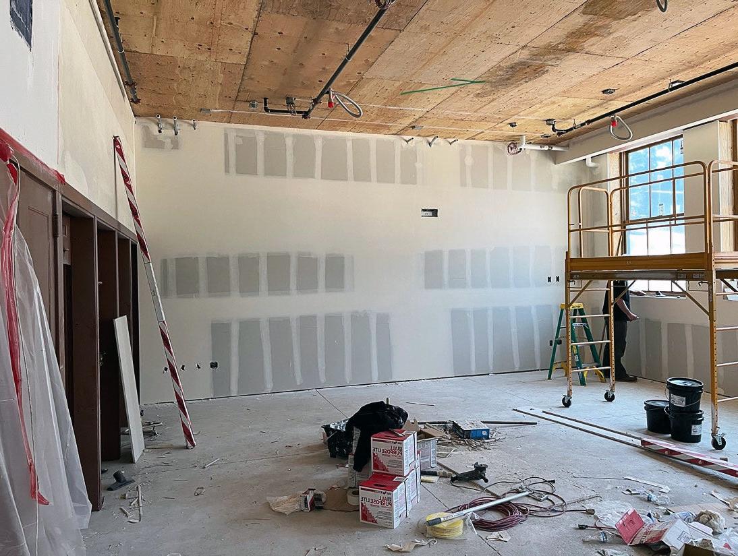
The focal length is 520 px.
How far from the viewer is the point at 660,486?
3.50 metres

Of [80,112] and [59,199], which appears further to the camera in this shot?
[80,112]

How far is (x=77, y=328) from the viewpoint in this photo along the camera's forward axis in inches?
132

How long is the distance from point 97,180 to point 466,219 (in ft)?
16.5

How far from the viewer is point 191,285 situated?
619 centimetres

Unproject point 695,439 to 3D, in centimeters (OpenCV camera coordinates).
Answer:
(277, 137, 440)

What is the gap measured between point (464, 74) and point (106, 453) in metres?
4.63

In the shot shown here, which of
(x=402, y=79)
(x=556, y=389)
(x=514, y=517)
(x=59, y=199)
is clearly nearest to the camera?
(x=59, y=199)

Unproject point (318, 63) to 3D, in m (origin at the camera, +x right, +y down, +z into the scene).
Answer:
(-0.46, -1.93, 4.67)

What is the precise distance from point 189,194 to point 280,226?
1140 mm

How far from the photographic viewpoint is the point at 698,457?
12.4 feet

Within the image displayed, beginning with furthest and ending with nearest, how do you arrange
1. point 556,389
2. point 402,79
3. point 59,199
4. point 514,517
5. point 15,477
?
point 556,389 → point 402,79 → point 514,517 → point 59,199 → point 15,477

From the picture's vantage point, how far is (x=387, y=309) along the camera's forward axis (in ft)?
23.2

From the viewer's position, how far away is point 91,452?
3.27 metres

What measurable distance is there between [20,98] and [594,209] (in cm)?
759

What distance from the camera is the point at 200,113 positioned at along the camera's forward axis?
598 cm

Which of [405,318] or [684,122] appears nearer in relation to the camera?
[684,122]

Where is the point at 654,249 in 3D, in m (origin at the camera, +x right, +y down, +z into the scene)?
(3.81, -0.39, 6.94)

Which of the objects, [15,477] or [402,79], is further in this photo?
[402,79]

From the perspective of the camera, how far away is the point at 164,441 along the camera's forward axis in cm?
464

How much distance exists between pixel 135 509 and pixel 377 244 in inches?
177

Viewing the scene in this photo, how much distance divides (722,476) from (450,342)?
3974mm

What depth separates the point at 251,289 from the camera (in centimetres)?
643
